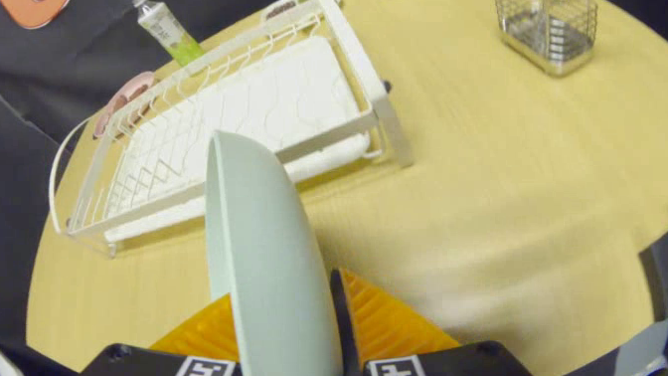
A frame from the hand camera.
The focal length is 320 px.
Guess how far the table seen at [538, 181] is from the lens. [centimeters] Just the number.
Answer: 21.2
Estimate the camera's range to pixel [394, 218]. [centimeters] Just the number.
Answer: 24.6
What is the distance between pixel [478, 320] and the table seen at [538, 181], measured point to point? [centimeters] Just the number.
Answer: 12.6
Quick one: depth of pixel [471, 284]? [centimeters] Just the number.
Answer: 19.3
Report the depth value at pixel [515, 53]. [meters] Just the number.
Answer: 0.285
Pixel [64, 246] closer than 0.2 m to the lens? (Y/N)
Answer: N
